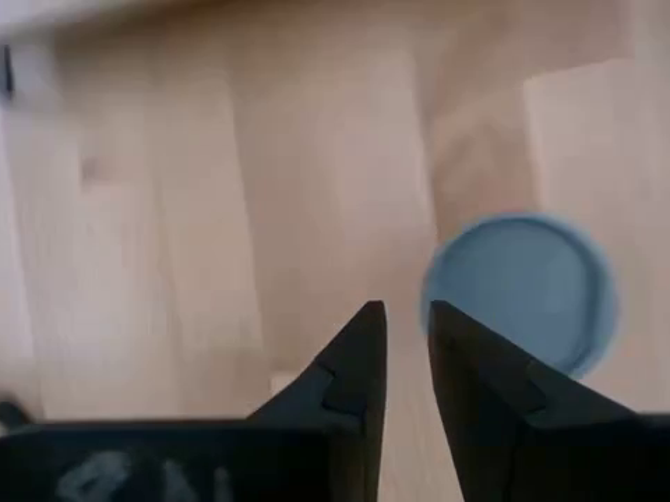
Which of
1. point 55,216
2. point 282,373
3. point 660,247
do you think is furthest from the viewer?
point 55,216

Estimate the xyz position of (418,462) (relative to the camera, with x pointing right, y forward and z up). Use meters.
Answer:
(0.040, 0.212, -0.100)

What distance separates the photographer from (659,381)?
0.18 m

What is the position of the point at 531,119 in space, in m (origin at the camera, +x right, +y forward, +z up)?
(0.089, 0.200, 0.060)

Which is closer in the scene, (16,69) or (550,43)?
(550,43)

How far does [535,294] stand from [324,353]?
0.328ft

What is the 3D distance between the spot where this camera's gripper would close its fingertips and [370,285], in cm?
11.0

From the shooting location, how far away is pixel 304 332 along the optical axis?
227 millimetres

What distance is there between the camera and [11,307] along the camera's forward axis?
0.891 ft

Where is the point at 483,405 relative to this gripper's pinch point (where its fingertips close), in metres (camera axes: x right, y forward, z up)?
(0.005, -0.040, -0.005)

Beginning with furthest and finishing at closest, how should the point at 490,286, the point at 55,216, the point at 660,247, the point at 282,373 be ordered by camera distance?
the point at 55,216
the point at 282,373
the point at 660,247
the point at 490,286

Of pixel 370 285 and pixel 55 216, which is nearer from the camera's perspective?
pixel 370 285

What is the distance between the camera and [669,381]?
184 millimetres

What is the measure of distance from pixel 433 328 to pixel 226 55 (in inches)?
7.94

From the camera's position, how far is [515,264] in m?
0.15

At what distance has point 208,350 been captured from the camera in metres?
0.24

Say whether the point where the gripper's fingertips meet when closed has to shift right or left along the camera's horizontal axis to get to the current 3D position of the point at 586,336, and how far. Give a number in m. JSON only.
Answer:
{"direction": "right", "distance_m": 0.066}

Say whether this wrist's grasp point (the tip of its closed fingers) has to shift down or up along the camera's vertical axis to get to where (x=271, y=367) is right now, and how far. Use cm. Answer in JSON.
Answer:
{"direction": "down", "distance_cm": 4.0}

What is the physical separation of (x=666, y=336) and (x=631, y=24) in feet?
0.45

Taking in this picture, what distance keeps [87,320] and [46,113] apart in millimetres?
119

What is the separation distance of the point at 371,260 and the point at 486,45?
0.372 feet

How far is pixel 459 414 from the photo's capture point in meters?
0.08

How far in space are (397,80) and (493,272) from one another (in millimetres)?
112

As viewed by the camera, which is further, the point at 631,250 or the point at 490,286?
the point at 631,250

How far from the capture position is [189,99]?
244 mm

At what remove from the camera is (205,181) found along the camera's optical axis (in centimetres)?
24.1

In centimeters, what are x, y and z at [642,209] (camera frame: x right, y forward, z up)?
(13.4, 18.8, 1.8)
